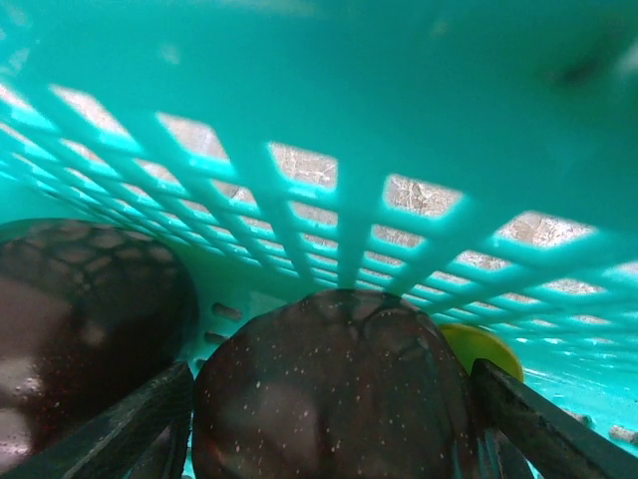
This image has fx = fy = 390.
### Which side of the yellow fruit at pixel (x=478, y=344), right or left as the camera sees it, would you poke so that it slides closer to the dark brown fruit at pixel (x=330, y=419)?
right

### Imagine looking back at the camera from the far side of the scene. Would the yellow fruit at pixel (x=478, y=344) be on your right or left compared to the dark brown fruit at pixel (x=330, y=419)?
left

